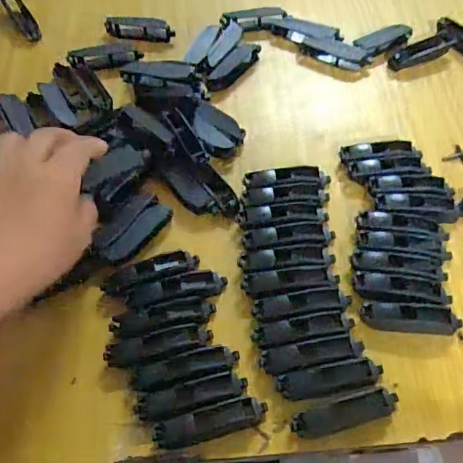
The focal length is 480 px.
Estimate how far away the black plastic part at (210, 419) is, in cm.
31.8
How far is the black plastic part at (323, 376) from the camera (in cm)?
33.2
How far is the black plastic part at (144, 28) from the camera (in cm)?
52.1
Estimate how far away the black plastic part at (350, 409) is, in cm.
32.2
